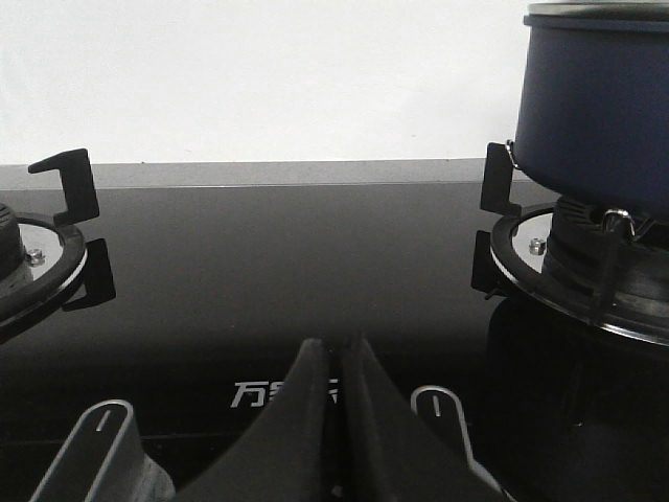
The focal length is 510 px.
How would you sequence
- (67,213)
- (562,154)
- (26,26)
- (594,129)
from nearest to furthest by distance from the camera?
(594,129) → (562,154) → (67,213) → (26,26)

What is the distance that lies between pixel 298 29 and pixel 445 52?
14.9 centimetres

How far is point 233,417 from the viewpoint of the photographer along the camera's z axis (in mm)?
218

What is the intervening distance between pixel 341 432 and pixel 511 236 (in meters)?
0.289

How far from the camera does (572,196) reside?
26.9cm

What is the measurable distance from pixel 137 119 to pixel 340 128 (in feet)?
0.696

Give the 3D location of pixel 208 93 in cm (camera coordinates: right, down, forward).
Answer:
(-13.0, -14.0, 53.1)

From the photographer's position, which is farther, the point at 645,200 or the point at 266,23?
the point at 266,23

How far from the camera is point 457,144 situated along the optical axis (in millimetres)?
561

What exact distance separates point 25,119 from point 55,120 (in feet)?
0.100

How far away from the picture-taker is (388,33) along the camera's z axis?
513 mm

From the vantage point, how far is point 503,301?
0.969ft

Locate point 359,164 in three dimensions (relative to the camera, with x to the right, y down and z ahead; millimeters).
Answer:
(26, -70, 550)

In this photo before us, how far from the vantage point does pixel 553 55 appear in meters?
0.262

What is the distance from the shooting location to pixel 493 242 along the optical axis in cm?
34.5

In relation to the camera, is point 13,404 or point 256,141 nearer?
point 13,404

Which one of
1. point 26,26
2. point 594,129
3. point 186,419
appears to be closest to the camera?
point 186,419

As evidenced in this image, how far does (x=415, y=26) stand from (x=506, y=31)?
0.090 m

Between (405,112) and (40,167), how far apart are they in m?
0.345

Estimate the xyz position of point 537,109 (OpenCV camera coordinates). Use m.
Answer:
(0.111, -0.066, 0.283)

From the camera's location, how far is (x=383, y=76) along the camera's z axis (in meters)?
0.529

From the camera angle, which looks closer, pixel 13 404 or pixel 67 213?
pixel 13 404

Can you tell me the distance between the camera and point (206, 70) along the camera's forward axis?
0.521 metres
